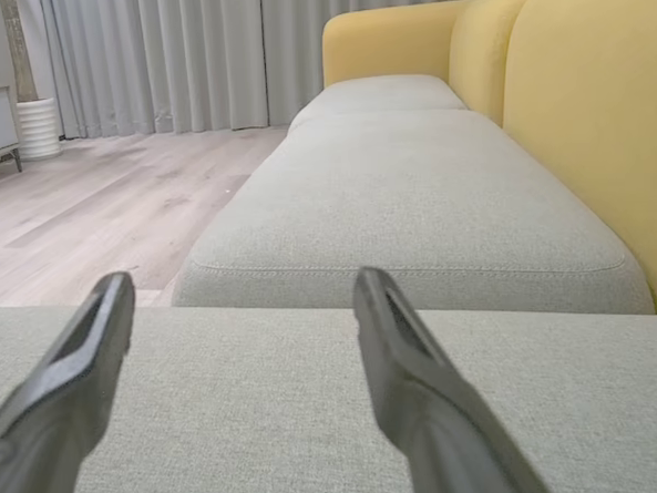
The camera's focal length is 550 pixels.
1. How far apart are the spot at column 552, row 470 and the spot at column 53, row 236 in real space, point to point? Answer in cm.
189.7 cm.
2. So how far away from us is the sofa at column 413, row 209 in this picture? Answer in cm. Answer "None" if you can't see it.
75.9 cm.
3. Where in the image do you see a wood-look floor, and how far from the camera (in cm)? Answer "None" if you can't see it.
column 58, row 223, 198.7 cm
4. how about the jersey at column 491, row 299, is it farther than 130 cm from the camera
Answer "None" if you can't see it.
None
